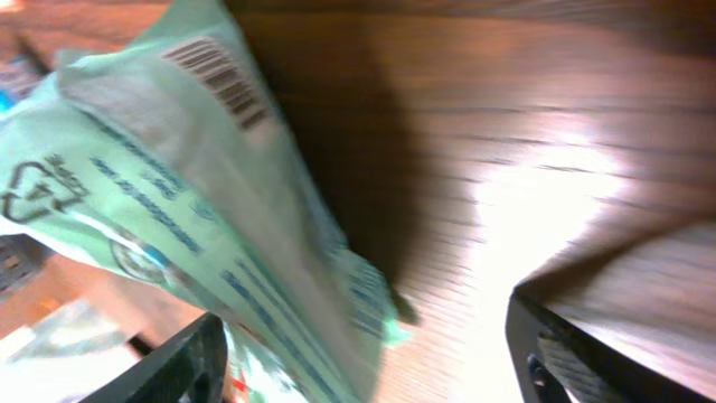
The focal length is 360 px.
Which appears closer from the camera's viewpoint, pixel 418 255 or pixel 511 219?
pixel 511 219

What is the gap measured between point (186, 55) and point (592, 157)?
8.9cm

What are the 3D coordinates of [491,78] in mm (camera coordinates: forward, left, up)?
(69, -26, 23)

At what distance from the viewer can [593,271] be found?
0.08 meters

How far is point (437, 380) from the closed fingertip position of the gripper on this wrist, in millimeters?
62

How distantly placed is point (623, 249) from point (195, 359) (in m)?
0.09

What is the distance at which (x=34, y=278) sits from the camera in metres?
0.49

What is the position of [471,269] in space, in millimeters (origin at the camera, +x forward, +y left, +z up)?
(97, -31, -19)

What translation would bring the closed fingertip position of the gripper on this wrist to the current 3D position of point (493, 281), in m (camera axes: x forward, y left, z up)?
(0.001, -0.037, 0.013)

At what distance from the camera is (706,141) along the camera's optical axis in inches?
2.20

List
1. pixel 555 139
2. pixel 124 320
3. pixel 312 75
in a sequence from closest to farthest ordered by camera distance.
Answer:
pixel 555 139 → pixel 312 75 → pixel 124 320

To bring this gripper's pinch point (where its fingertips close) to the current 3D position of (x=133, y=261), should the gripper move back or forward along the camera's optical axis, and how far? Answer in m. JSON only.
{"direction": "back", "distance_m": 0.017}

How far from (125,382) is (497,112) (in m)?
0.08

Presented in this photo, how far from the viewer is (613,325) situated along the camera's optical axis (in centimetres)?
8.2

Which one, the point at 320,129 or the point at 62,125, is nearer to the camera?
the point at 62,125

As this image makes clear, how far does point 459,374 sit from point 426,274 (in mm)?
46

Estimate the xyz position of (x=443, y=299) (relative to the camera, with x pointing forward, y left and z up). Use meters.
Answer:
(0.110, -0.027, -0.030)

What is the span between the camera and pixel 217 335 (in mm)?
90

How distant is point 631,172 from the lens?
0.06 m

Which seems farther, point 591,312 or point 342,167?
point 342,167

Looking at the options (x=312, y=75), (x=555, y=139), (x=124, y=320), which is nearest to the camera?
(x=555, y=139)

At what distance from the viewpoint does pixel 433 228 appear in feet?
0.32

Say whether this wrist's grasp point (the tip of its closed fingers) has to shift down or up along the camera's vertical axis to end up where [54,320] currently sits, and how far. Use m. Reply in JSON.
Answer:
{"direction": "down", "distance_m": 0.238}

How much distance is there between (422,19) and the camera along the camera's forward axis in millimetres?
70

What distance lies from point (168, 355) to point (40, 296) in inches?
38.62

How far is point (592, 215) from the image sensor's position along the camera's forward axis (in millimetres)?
72

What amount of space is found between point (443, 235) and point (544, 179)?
0.03 meters
